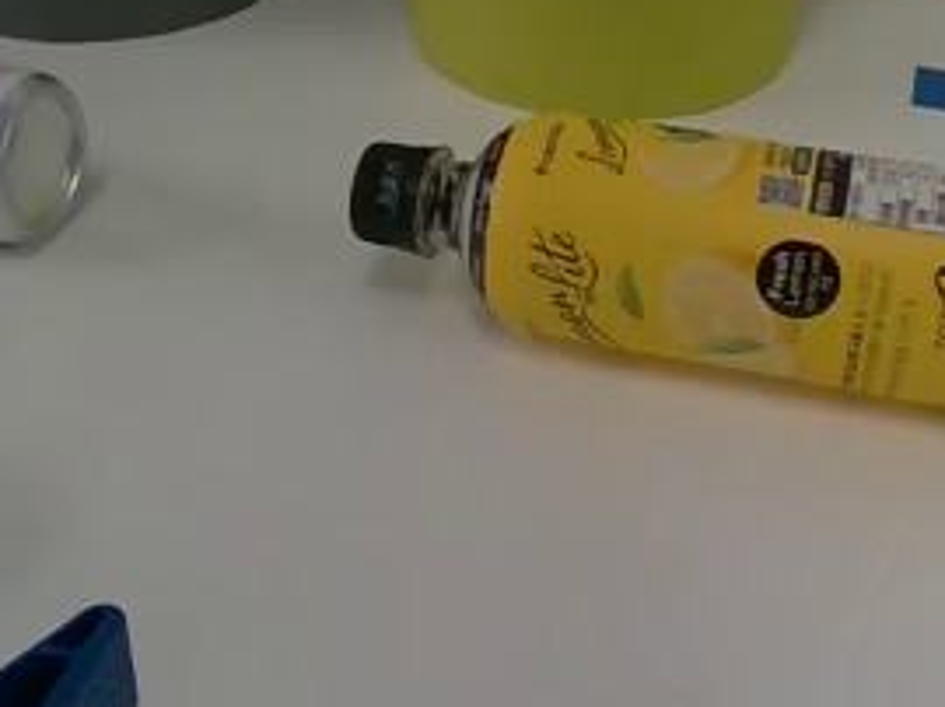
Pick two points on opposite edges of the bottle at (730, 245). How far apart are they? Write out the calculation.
Real size ≈ 6.1 cm
Endpoints: (712, 366), (746, 141)
Size in pixels = √((746 − 712)² + (366 − 141)²) = 228 px
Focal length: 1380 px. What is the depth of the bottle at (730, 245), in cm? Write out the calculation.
Distance from the camera = focal length × real size / size in pixels = 1380 × 6.1 / 228 = 36.9 cm
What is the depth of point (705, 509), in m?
0.345
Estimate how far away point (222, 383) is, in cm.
37.4
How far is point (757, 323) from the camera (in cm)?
35.8
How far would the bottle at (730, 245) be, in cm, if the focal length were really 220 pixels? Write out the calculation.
Distance from the camera = focal length × real size / size in pixels = 220 × 6.1 / 228 = 5.9 cm
